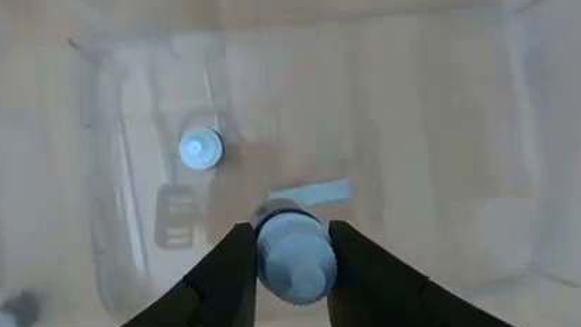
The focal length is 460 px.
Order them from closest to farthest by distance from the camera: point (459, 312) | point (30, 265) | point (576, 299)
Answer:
1. point (459, 312)
2. point (30, 265)
3. point (576, 299)

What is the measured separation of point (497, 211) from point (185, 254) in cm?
17.0

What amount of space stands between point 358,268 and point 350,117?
0.178m

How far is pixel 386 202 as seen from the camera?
25.1cm

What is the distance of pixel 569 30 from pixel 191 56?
21.3 centimetres

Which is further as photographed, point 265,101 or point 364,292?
point 265,101

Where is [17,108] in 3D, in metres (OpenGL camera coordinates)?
(-0.149, 0.030, -0.235)

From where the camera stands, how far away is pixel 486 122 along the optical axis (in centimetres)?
25.9

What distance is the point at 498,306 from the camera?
0.829ft

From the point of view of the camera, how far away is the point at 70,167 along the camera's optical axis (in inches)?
9.29

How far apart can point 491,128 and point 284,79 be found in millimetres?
118

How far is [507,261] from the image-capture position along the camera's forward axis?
0.255 meters

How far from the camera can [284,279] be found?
0.088m

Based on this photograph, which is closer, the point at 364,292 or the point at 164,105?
the point at 364,292

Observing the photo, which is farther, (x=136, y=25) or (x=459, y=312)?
(x=136, y=25)

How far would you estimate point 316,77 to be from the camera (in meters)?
0.252

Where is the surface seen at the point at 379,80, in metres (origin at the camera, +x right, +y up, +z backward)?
(0.048, 0.046, -0.255)

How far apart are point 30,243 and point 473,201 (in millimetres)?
240

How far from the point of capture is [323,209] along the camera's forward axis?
9.73 inches

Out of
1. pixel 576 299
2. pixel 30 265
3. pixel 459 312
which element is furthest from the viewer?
pixel 576 299

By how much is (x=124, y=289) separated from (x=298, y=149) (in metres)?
0.119

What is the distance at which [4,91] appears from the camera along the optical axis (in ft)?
0.771

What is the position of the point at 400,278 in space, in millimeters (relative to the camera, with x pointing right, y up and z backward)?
(18, -19, -76)
